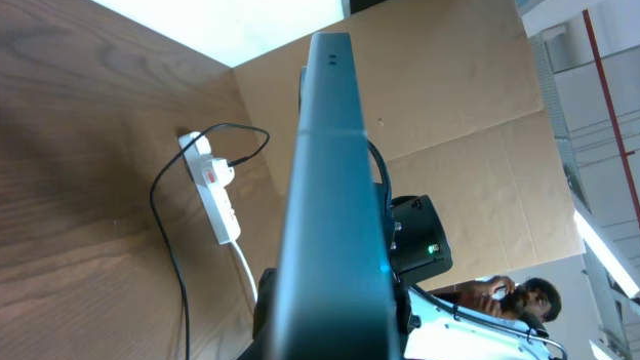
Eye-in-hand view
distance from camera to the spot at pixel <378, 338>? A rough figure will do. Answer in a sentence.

The spot at pixel <378, 338> is at a depth of 0.05 m.

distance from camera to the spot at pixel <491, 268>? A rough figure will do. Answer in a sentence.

The spot at pixel <491, 268> is at a depth of 0.92 m.

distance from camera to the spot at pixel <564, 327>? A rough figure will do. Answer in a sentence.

The spot at pixel <564, 327> is at a depth of 3.55 m.

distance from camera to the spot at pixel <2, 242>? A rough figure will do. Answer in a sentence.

The spot at pixel <2, 242> is at a depth of 0.27 m.

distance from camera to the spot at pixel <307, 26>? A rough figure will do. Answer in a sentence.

The spot at pixel <307, 26> is at a depth of 0.89 m.

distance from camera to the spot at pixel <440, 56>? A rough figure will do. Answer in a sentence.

The spot at pixel <440, 56> is at a depth of 0.88 m.

